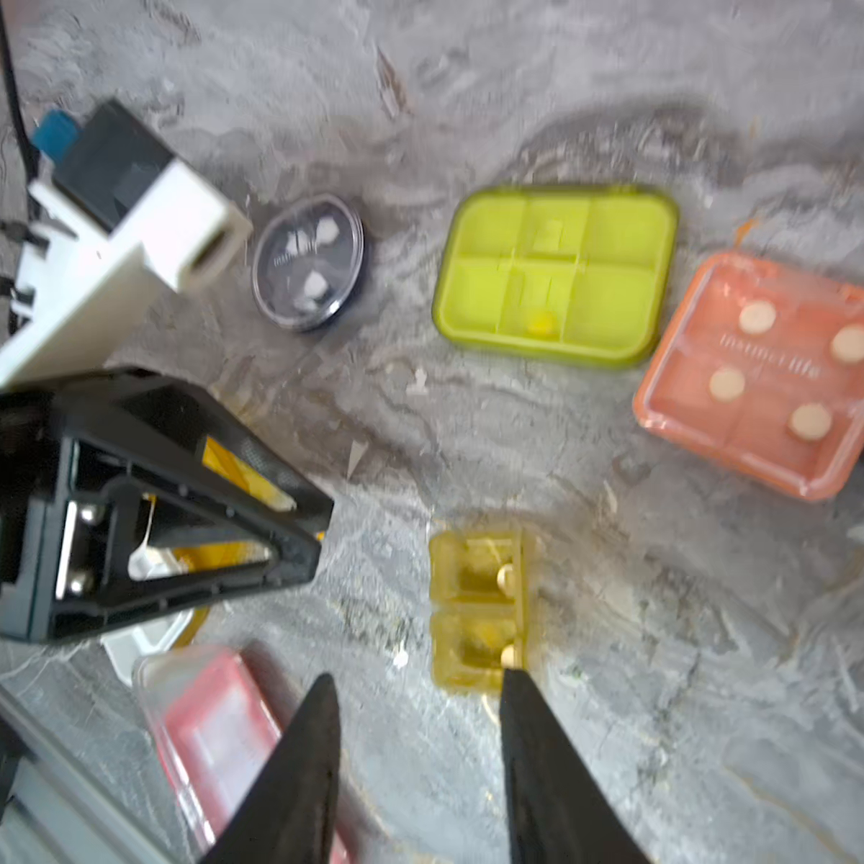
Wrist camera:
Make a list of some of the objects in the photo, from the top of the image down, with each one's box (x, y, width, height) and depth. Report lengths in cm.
yellow plastic object: [433, 187, 245, 180]; 20.0 cm
yellow plastic object: [429, 529, 103, 164]; 20.4 cm
pink plastic container: [134, 646, 147, 208]; 25.3 cm

